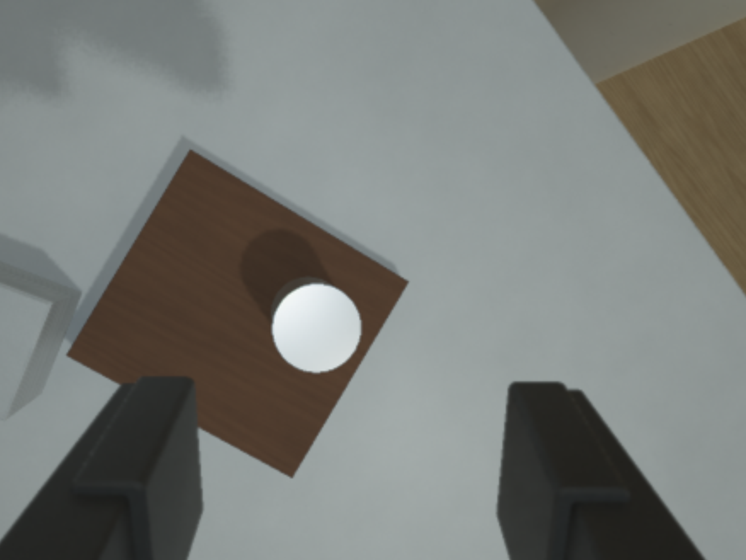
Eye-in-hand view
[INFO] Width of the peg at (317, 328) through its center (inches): 1.3 inches
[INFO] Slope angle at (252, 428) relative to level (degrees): 0 degrees
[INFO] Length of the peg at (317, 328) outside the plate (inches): 2.1 inches
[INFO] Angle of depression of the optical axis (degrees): 80 degrees
